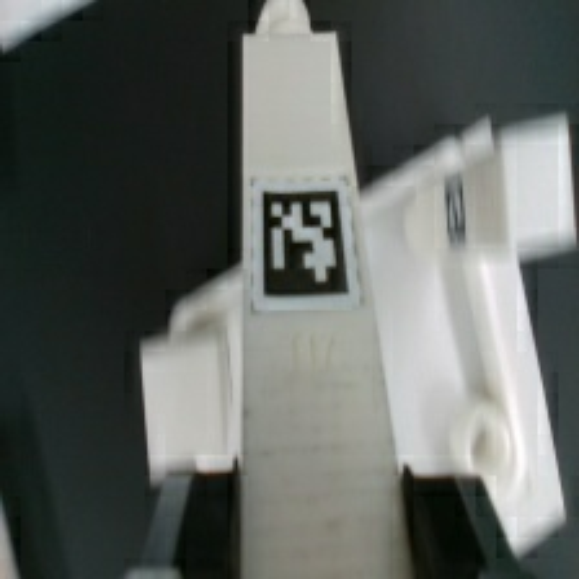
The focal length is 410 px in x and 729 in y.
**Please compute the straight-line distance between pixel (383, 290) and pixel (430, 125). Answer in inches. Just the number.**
3.1

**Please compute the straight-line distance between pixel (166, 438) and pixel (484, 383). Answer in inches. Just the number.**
9.4

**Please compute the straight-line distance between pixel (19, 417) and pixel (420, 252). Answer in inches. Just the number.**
11.3

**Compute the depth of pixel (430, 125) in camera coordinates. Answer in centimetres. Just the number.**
30.6

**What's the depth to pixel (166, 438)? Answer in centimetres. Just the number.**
17.3

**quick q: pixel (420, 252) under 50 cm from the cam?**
Yes

